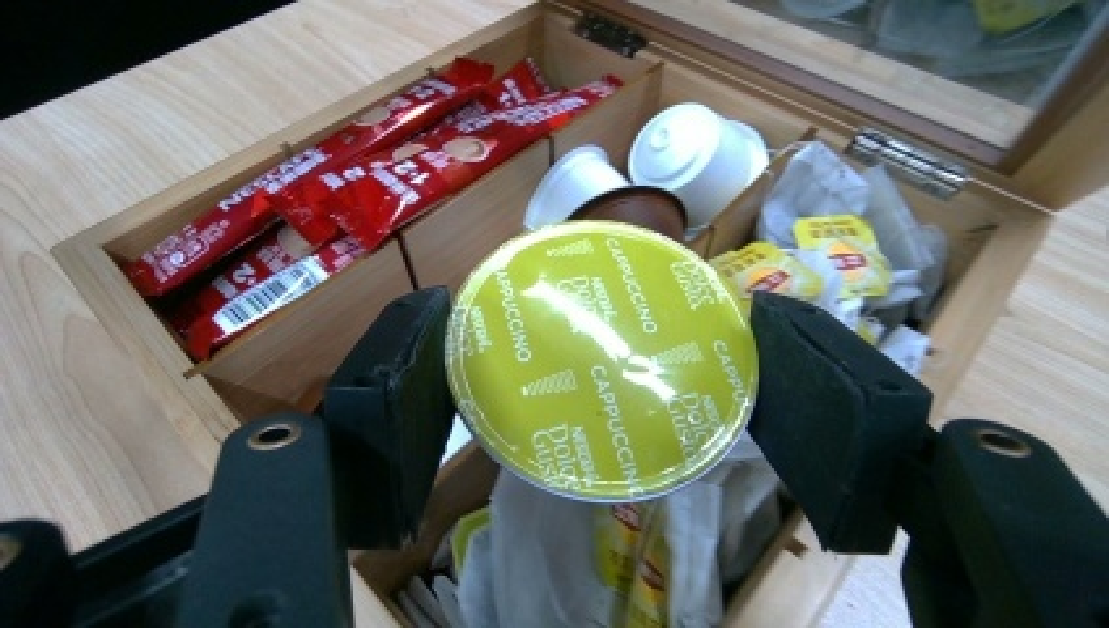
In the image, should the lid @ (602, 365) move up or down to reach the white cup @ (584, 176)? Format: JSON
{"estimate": "up"}
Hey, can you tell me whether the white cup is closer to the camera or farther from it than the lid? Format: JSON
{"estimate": "farther"}
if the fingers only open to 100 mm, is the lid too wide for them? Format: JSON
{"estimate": false}
